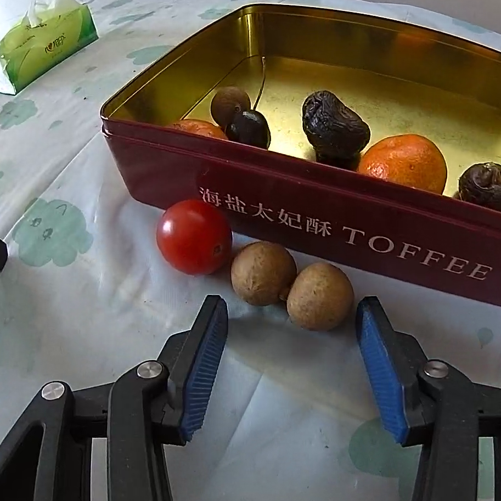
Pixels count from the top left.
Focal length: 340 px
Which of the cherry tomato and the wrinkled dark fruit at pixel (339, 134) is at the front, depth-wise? the cherry tomato
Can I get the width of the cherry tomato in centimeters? 3.0 centimetres
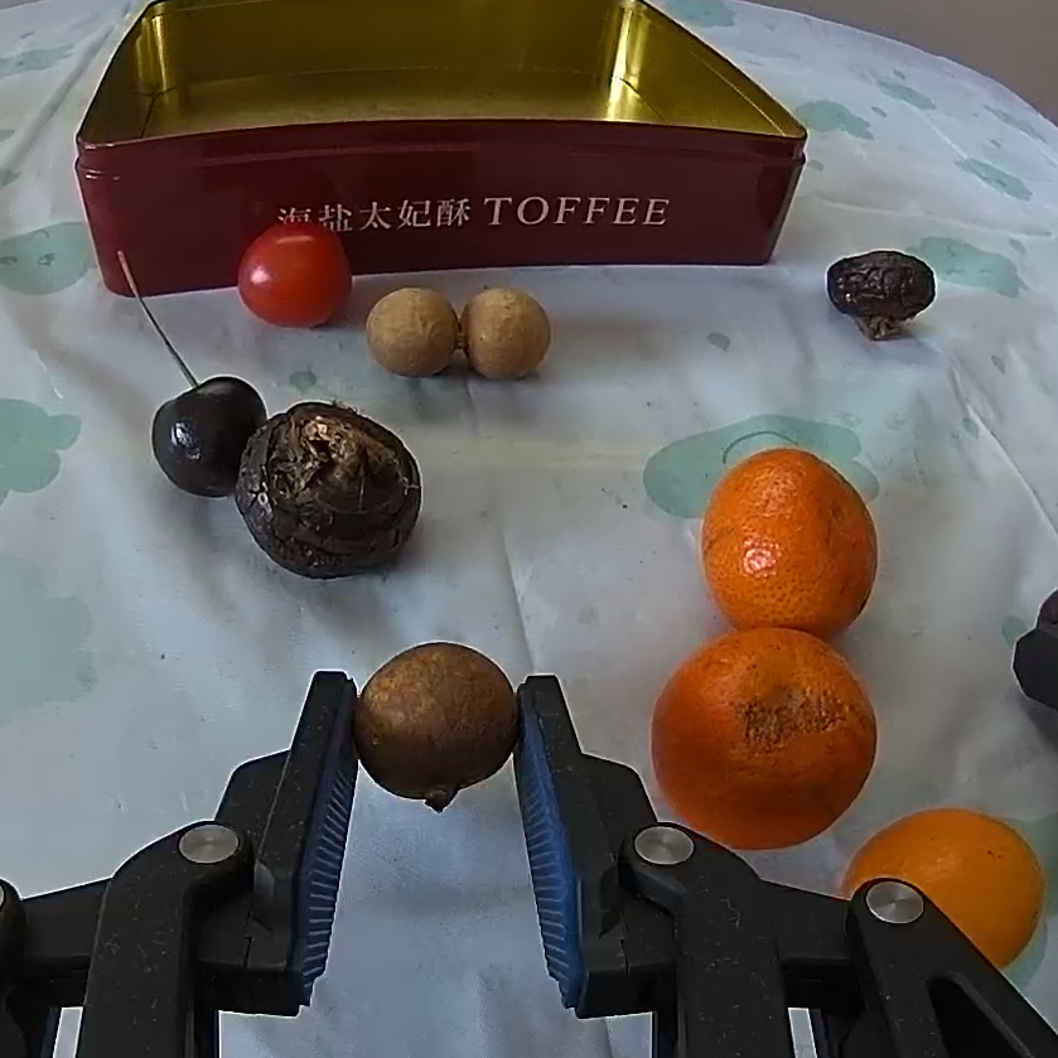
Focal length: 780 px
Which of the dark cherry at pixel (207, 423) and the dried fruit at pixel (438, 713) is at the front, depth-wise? the dried fruit
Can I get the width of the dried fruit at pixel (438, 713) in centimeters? 2.5 centimetres
